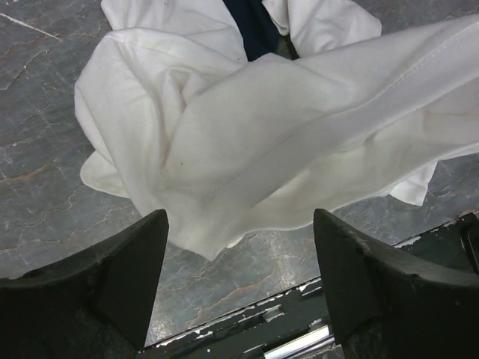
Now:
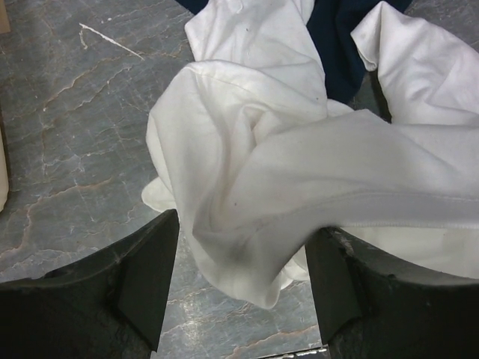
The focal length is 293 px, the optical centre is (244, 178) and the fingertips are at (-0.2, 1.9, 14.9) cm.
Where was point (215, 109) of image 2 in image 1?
[143, 75]
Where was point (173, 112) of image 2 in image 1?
[100, 81]
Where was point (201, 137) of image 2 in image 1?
[133, 101]
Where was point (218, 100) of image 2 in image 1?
[144, 66]
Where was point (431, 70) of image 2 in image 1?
[333, 27]
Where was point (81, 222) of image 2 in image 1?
[16, 216]
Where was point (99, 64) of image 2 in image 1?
[12, 49]
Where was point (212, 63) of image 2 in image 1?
[133, 31]
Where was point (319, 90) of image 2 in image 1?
[239, 51]
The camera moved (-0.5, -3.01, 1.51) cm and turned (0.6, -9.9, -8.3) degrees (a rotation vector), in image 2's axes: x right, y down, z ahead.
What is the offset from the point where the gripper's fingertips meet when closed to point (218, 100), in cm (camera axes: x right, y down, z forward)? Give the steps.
Match in image 1: (144, 66)
Lens distortion: small
Without the rotation = (144, 66) rotated by (-0.6, 9.9, 8.3) degrees = (214, 64)
Disparity in y = 64 − 100 = -36 px
Pixels from centre = 64 − 178 = -114 px
Depth = (focal length × move down − pixels from centre × move ahead) ÷ disparity = (293 × (-3.01) − (-114) × 1.51) ÷ (-36) = (-881.93 − (-172.14)) ÷ (-36) = -709.79 ÷ (-36) = 19.7 cm
Right of the camera = (x − centre x) × depth ÷ focal length = (218 − 244) × 19.7 ÷ 293 = -1.7 cm
Down from the camera = (y − centre y) × depth ÷ focal length = (100 − 178) × 19.7 ÷ 293 = -5.2 cm
Offset = (right, down, depth) − fingertips = (-1.7, -5.2, 19.7) − (-0.2, 1.9, 14.9) = (-1.5, -7.1, 4.8) cm
Would closing now pinch that exact spot? no
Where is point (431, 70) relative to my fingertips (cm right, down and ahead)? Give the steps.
Match in image 1: (333, 27)
Lens distortion: small
Without the rotation = (333, 27) rotated by (-0.6, 9.9, 8.3) degrees = (414, 38)
Disparity in y = 38 − 70 = -32 px
Pixels from centre = 38 − 178 = -140 px
Depth = (focal length × move down − pixels from centre × move ahead) ÷ disparity = (293 × (-3.01) − (-140) × 1.51) ÷ (-32) = (-881.93 − (-211.4)) ÷ (-32) = -670.53 ÷ (-32) = 21.0 cm
Right of the camera ≈ 13.6 cm
Down from the camera ≈ -7.9 cm
Offset = (right, down, depth) − fingertips = (13.6, -7.9, 21.0) − (-0.2, 1.9, 14.9) = (13.8, -9.8, 6.1) cm
Would closing now pinch that exact spot? no
